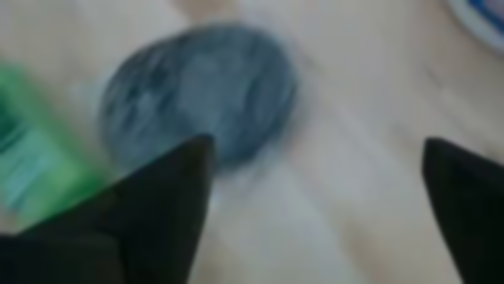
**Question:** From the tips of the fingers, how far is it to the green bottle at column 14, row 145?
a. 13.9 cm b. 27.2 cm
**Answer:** a

